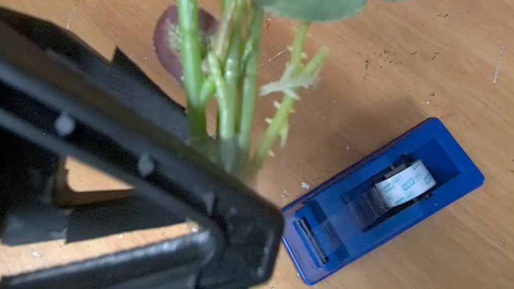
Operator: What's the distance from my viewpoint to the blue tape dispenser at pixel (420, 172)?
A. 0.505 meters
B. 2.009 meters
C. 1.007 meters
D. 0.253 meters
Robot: D
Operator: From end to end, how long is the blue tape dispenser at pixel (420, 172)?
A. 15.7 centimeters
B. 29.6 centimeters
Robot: A
